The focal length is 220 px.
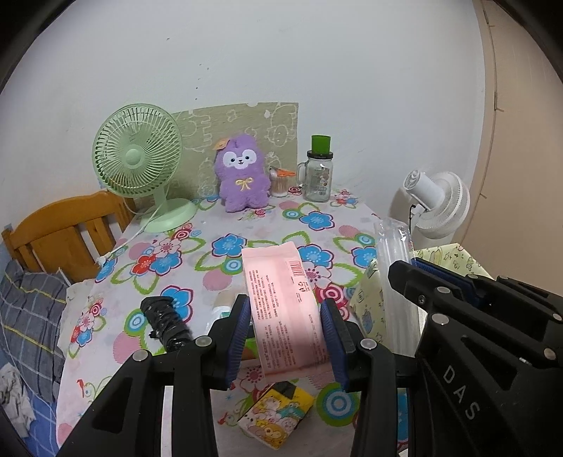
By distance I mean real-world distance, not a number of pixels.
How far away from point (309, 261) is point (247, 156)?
0.342 metres

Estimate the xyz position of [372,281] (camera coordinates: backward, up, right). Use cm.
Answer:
(-24.2, -4.3, 10.6)

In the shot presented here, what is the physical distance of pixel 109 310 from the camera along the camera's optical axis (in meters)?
0.285

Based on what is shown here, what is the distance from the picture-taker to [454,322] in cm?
5.5

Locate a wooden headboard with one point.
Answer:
(67, 231)

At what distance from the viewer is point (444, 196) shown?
2.116 feet

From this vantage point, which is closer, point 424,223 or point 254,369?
point 254,369

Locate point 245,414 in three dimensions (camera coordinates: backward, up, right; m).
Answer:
(-0.169, -0.173, -0.039)

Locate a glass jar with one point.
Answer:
(318, 176)

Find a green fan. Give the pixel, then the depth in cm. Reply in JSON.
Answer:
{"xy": [141, 168], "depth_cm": 36.2}

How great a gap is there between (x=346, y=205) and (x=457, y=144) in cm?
82.3

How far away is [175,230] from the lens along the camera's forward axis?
1.646 ft

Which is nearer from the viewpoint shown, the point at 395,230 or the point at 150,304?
the point at 395,230

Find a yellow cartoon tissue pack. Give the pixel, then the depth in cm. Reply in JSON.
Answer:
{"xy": [276, 418], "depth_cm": 16.7}

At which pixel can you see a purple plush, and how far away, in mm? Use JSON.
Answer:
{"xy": [242, 179], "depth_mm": 540}

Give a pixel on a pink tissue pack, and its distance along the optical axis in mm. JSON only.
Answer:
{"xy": [284, 302], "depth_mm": 122}

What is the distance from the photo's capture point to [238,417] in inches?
7.24

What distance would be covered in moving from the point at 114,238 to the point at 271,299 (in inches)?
32.06

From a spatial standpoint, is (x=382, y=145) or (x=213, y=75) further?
(x=382, y=145)

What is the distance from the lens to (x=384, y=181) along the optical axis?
0.793m

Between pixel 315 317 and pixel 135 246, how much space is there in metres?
0.499

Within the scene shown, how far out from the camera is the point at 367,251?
427 millimetres

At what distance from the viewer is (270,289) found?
0.128 metres
